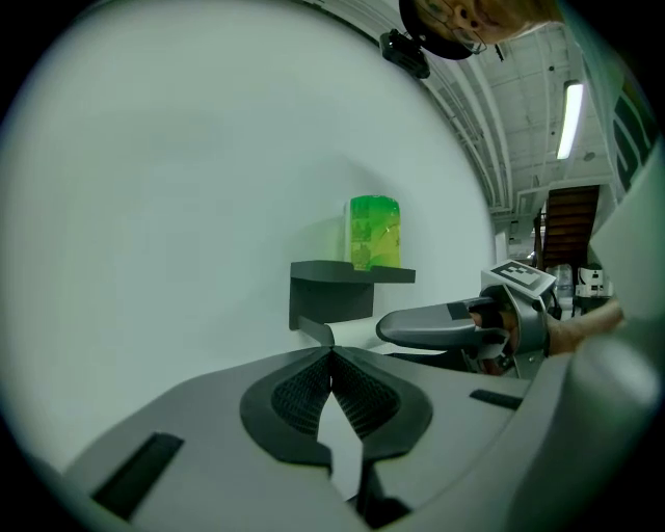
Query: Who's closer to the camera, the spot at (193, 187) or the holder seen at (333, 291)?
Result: The spot at (193, 187).
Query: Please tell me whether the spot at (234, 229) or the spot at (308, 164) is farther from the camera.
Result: The spot at (308, 164).
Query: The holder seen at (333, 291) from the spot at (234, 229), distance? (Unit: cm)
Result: Around 16.9 centimetres.
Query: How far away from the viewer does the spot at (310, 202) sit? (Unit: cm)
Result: Around 22.9 centimetres.
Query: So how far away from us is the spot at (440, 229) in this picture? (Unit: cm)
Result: Around 47.3 centimetres.
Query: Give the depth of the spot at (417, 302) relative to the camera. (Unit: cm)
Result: Around 38.5 centimetres.
